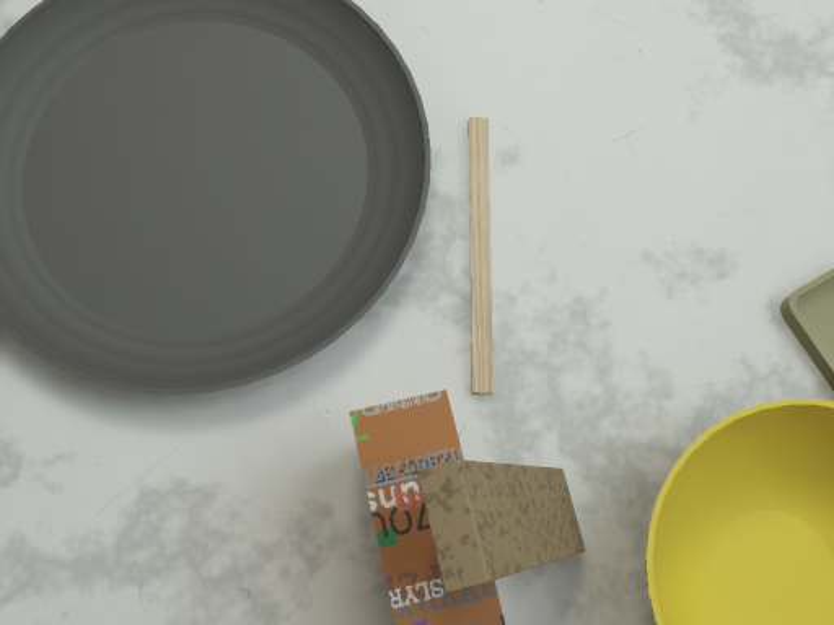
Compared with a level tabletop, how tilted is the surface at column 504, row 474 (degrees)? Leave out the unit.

67

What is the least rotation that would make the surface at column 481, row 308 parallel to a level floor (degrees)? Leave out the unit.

0

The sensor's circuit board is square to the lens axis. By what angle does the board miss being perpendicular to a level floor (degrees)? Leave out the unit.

74

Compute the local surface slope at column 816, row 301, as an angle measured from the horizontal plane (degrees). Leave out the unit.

1

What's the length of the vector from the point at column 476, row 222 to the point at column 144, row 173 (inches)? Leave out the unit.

7.9

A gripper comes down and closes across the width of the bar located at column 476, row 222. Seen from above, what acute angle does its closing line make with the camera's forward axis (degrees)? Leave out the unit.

90

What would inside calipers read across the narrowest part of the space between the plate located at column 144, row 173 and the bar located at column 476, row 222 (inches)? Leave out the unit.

1.2

